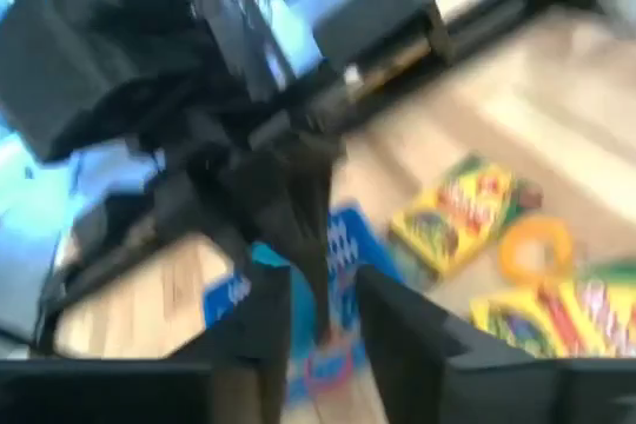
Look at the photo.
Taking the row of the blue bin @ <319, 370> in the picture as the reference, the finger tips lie above it.
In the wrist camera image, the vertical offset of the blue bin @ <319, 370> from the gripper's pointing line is 14 centimeters down.
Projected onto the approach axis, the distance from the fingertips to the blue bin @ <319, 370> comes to 12 centimeters.
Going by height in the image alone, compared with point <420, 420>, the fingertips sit higher.
